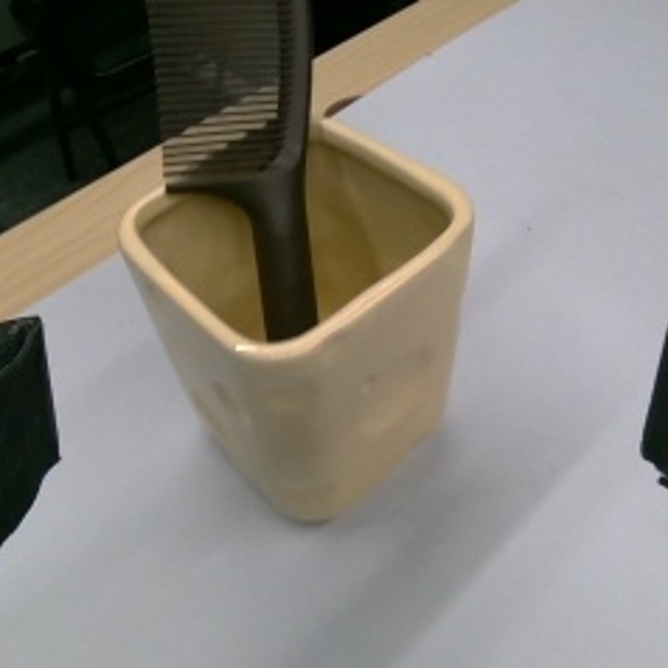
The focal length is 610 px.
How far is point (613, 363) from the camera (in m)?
0.257
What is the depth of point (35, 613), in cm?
21.7
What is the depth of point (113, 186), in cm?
40.9
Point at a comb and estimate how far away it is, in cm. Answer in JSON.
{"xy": [234, 49], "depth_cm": 16.7}
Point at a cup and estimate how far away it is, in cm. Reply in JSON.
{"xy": [321, 402], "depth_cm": 15.9}
